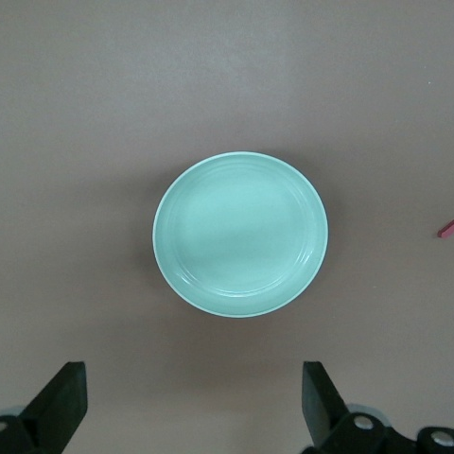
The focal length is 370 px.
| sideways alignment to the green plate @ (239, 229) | right by 3.5 cm |
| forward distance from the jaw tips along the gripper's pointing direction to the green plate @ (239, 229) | 27.3 cm |
